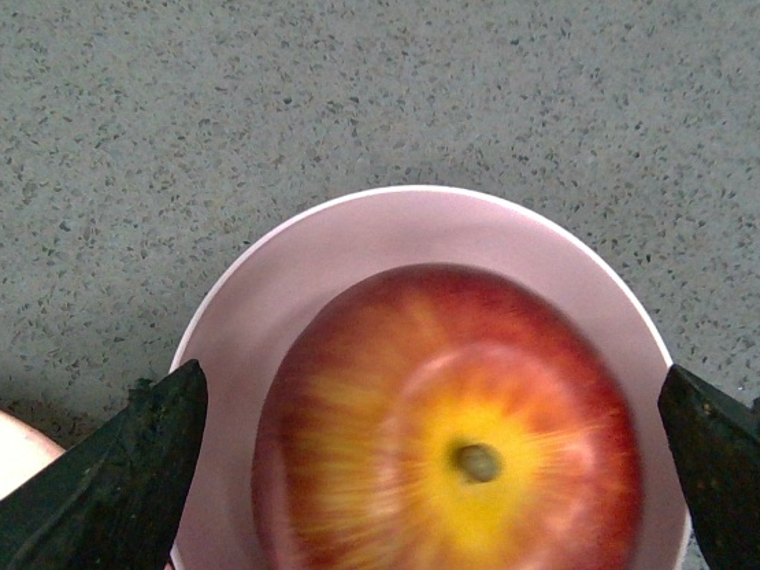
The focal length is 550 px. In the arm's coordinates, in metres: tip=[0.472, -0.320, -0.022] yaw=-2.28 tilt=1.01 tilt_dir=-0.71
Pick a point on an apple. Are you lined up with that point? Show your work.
Apple: at (448, 450)
Where the gripper would land, going straight down: (431, 383)
Offset right in the picture ≈ 0.001 m
Offset up in the picture ≈ -0.014 m
Picture right, in the arm's axes = (cos(yaw), sin(yaw)) = (cos(-2.28), sin(-2.28)) = (-0.651, -0.759)
Picture up, in the arm's axes = (-sin(yaw), cos(yaw)) = (0.759, -0.651)
Move = offset right * picture right + offset up * picture up = 0.001 * (-0.651, -0.759) + (-0.014) * (0.759, -0.651) = (-0.011, 0.008) m
New position = tip + move = (0.472, -0.320) + (-0.011, 0.008) = (0.461, -0.312) m
Length of the move = sqrt((-0.011)^2 + 0.008^2) = 0.014 m
Lined up (within 0.02 m)? 0.014 < 0.02, so yes
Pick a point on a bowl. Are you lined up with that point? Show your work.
Bowl: at (366, 233)
Where the gripper would land, going straight down: (431, 383)
Offset right in the picture ≈ -0.013 m
Offset up in the picture ≈ 0.048 m
Picture right, in the arm's axes = (cos(yaw), sin(yaw)) = (cos(-2.28), sin(-2.28)) = (-0.651, -0.759)
Picture up, in the arm's axes = (-sin(yaw), cos(yaw)) = (0.759, -0.651)
Move = offset right * picture right + offset up * picture up = -0.013 * (-0.651, -0.759) + 0.048 * (0.759, -0.651) = (0.045, -0.021) m
New position = tip + move = (0.472, -0.320) + (0.045, -0.021) = (0.517, -0.341) m
Length of the move = sqrt(0.045^2 + (-0.021)^2) = 0.050 m
Lined up (within 0.02 m)? 0.050 >= 0.02, so no
